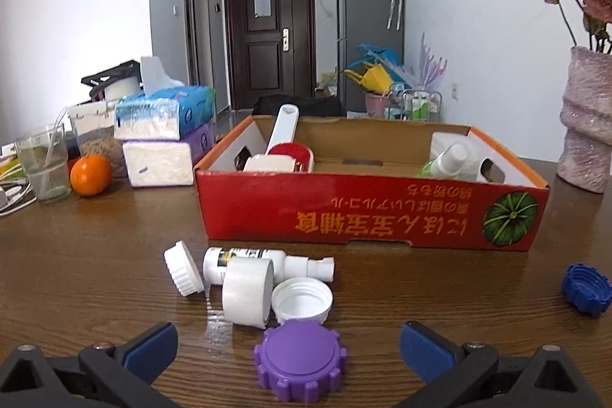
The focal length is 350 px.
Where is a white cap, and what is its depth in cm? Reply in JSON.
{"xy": [180, 265], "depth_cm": 23.7}
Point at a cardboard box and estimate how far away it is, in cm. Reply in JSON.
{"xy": [365, 191], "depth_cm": 27.9}
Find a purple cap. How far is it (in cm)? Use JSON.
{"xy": [300, 360], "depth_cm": 18.4}
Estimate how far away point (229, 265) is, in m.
0.217
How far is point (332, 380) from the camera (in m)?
0.179
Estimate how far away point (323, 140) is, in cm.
48.5
